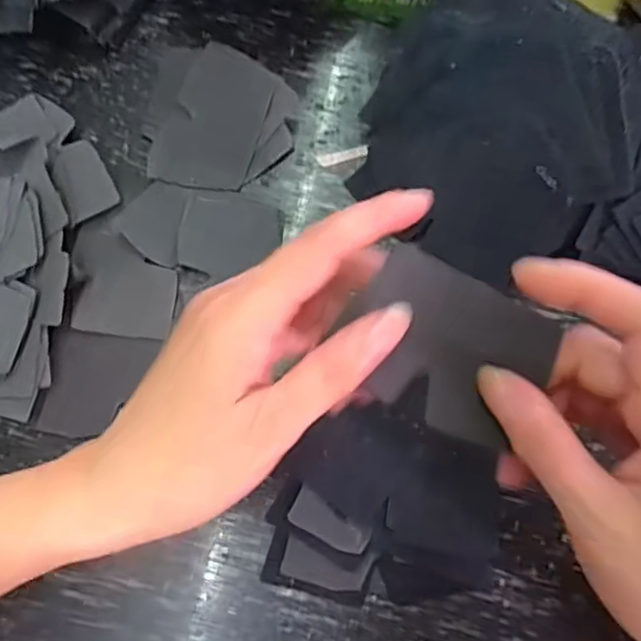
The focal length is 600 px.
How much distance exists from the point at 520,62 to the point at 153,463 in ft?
0.84

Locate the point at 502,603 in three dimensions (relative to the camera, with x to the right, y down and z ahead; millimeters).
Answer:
(84, 130, 276)

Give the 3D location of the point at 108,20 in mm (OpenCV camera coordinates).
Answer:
(-125, -177, 353)

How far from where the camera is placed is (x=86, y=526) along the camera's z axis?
0.19 metres

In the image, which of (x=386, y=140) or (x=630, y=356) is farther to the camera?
(x=386, y=140)

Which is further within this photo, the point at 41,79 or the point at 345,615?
the point at 41,79

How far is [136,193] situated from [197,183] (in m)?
0.03

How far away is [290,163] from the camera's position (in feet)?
1.10

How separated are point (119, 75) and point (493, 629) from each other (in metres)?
0.36

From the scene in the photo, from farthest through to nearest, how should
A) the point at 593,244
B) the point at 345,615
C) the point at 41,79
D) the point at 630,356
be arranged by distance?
the point at 41,79
the point at 593,244
the point at 345,615
the point at 630,356

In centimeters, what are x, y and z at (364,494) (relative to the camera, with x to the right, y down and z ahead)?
(2.1, 8.1, 27.8)

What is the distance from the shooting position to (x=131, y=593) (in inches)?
10.91

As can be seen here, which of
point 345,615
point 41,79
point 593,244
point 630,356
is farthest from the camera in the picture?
point 41,79

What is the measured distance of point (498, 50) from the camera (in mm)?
306

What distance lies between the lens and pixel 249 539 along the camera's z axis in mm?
282

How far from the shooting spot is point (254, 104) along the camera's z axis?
0.33 meters

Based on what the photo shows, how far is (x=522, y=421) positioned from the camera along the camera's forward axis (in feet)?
0.66

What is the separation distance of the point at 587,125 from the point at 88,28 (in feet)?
0.92

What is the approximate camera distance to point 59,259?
301 mm

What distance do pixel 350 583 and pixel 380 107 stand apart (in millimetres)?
242

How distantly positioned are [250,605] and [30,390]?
0.15m

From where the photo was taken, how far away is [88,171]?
32.3cm

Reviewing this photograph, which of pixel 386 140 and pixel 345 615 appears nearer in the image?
pixel 345 615
